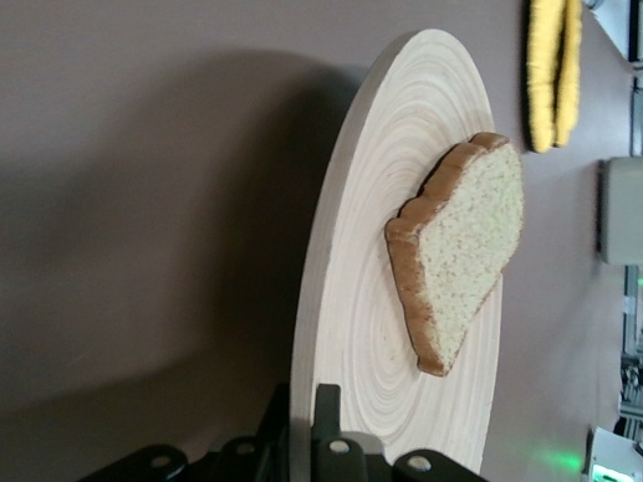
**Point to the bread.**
(460, 250)

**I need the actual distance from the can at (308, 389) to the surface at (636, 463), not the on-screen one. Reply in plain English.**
No can in view, so I can't say.

